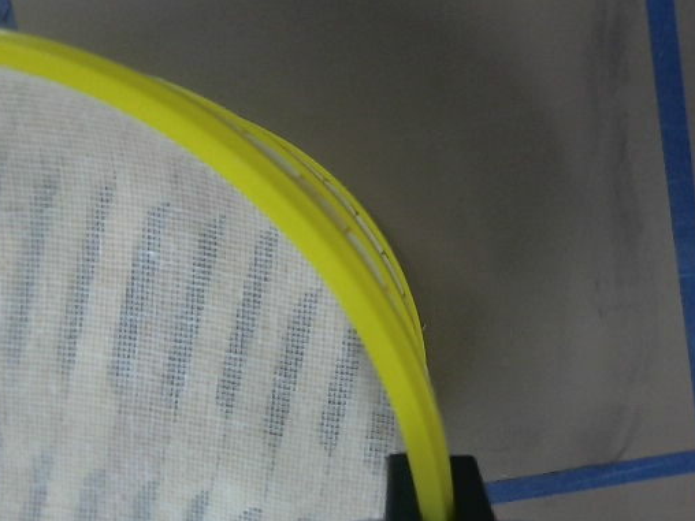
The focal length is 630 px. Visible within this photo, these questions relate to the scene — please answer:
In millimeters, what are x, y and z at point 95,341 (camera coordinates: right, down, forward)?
(-64, 20, 165)

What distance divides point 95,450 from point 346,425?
0.069 m

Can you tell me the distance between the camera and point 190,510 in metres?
0.166

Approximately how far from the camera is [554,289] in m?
0.241

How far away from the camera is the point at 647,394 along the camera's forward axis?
0.244m

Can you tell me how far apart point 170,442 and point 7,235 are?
0.066 meters

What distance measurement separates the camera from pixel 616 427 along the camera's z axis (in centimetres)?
24.7

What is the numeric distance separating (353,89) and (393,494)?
152 millimetres

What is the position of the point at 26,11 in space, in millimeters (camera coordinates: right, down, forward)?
(-120, -93, 243)

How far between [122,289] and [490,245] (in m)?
0.137

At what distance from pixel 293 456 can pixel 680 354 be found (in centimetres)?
16.6

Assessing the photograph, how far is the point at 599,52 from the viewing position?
0.226 meters

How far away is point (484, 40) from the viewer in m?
0.229

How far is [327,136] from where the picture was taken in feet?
0.787

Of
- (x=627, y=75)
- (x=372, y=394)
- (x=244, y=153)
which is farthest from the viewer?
(x=627, y=75)

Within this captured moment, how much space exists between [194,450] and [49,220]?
68 millimetres

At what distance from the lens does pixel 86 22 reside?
0.242 metres

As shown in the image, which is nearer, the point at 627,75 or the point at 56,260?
the point at 56,260

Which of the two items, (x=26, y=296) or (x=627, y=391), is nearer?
(x=26, y=296)

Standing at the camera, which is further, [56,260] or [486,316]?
[486,316]

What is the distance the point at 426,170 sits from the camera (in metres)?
0.238

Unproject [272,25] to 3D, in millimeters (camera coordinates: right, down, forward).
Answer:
(-27, -87, 235)

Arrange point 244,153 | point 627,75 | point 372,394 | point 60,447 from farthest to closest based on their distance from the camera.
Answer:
1. point 627,75
2. point 60,447
3. point 372,394
4. point 244,153
